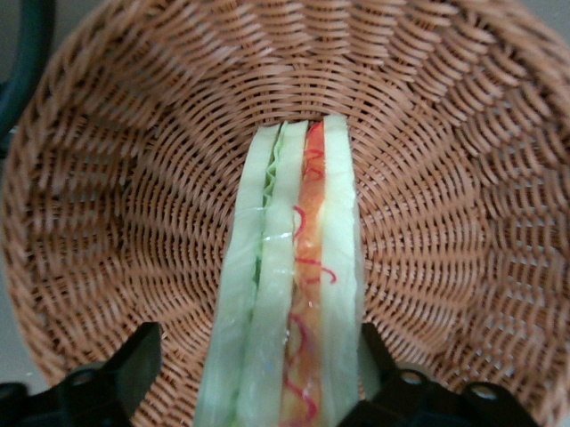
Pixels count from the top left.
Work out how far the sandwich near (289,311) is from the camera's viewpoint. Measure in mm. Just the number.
119
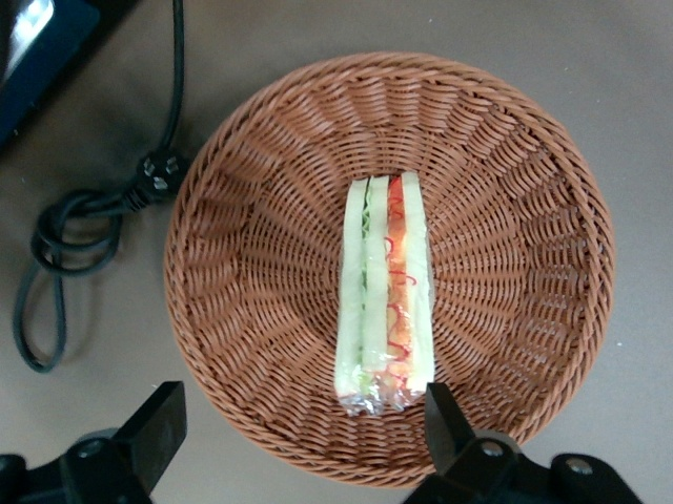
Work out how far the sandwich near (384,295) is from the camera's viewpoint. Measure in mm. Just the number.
227
